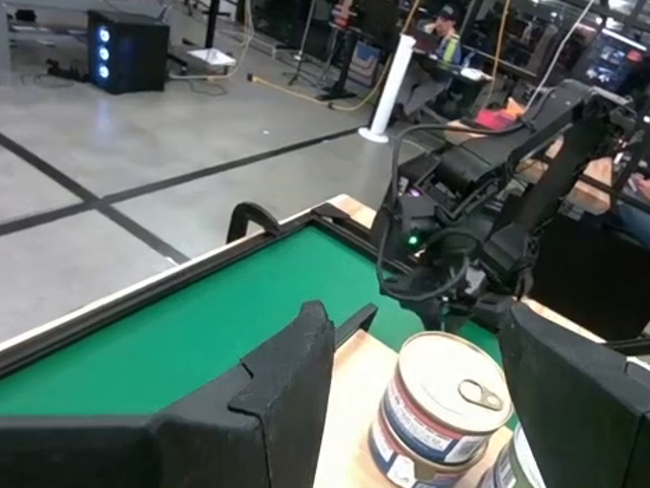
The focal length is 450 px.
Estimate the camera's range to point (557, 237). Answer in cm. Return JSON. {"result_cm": 188.6}
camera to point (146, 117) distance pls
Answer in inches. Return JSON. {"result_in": 129.4}
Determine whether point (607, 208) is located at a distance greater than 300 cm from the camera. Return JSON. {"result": false}
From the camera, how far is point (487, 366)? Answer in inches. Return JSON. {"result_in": 12.8}
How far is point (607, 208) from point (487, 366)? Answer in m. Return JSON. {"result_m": 1.764}
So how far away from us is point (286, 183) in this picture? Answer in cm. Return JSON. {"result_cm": 298.7}
